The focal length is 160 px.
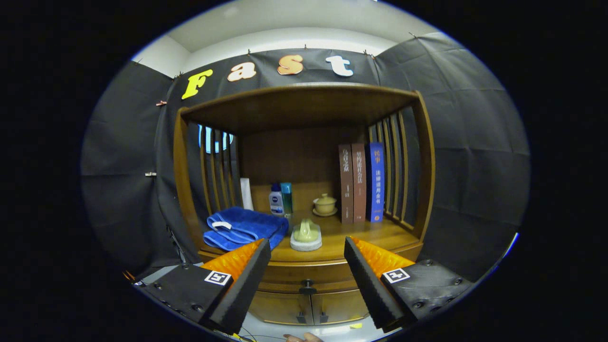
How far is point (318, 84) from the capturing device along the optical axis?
22.9cm

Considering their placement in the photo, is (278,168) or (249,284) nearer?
(249,284)

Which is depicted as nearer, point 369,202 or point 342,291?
point 342,291

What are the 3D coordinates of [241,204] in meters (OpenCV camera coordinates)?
(-0.246, 0.112, 0.532)

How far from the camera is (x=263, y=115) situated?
0.368 metres

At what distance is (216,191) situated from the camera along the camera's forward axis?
40.2cm

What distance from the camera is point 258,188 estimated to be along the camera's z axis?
1.985 feet

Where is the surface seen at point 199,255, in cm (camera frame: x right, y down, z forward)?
(-26.3, 21.8, 26.3)

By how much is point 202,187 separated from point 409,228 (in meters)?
1.142

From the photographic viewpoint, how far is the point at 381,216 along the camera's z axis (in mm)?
423

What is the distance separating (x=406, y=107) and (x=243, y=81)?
1.070 meters

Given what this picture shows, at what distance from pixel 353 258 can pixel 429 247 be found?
1026 millimetres

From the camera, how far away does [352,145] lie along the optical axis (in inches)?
16.89

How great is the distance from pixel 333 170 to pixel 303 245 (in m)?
0.365

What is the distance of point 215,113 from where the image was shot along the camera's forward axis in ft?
0.929

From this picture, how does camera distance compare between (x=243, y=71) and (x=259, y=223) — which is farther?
(x=243, y=71)

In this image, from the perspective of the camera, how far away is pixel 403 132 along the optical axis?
343 mm
